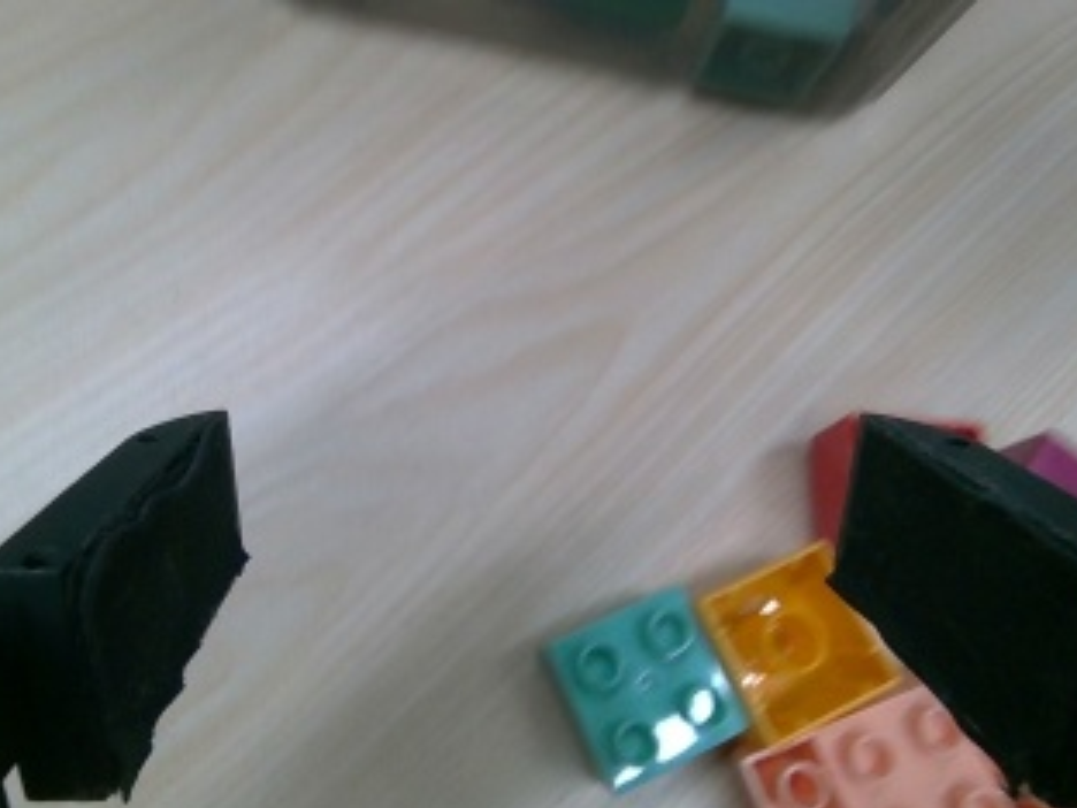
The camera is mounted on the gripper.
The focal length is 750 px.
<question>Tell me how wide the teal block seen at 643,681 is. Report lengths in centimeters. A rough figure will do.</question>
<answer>3 cm</answer>
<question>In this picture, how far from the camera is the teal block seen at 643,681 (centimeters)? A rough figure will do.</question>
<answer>15 cm</answer>
